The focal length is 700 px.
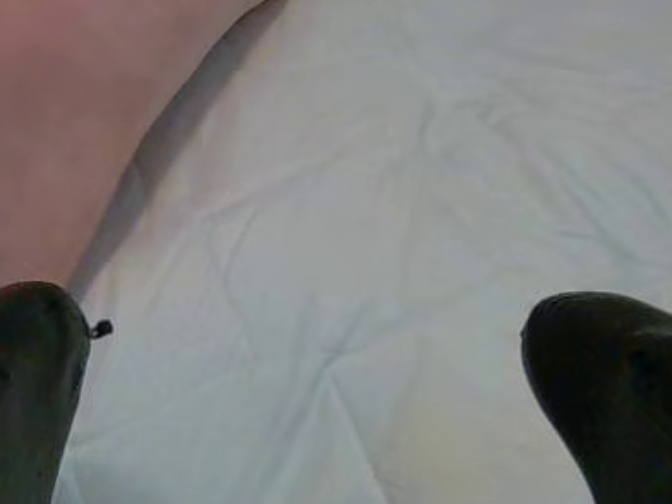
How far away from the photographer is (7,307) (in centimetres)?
8.5

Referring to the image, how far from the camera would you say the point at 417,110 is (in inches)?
16.39

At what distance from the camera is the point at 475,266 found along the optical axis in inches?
12.91

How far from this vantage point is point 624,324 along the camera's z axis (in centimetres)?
8.7

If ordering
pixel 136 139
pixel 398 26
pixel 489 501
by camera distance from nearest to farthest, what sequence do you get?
pixel 489 501 → pixel 136 139 → pixel 398 26

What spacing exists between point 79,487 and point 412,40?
1.133ft

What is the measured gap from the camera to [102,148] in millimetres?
343

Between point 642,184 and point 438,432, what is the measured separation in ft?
0.559

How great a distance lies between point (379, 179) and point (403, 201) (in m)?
0.022

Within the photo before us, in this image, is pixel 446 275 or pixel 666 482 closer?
pixel 666 482

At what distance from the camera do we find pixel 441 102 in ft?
1.382

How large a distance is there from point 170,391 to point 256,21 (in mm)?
314

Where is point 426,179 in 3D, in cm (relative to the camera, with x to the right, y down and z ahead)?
(4.6, -3.8, 37.2)

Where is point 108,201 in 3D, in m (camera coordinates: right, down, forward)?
(-0.119, -0.026, 0.356)

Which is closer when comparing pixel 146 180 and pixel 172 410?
pixel 172 410

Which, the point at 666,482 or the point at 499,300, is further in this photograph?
the point at 499,300

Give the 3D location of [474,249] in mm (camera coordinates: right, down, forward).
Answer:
(63, -1, 335)

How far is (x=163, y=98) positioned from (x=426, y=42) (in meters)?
0.186

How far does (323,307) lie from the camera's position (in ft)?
1.038

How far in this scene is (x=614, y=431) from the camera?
0.085 m

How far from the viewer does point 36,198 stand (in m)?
0.316

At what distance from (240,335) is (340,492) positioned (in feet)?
0.267

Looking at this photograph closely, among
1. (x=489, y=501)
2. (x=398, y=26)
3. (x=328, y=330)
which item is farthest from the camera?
(x=398, y=26)
